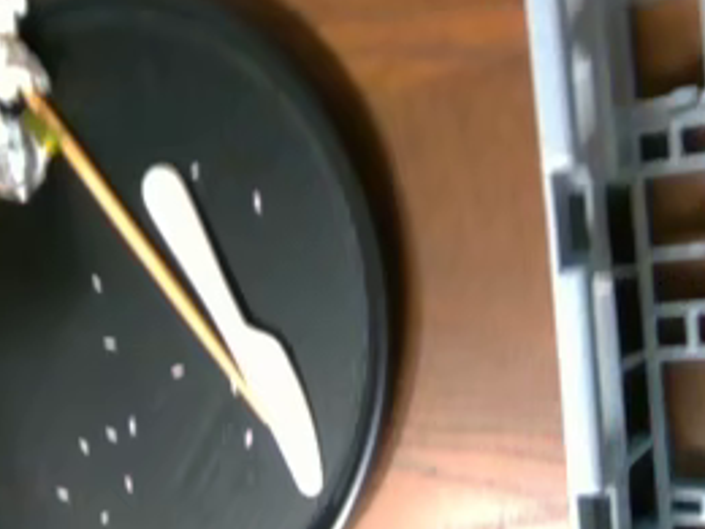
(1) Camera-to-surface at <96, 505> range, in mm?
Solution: 462 mm
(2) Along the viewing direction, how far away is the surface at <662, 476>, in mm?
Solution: 334 mm
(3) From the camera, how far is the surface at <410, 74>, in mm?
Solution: 391 mm
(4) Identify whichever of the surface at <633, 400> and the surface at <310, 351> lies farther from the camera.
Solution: The surface at <310, 351>
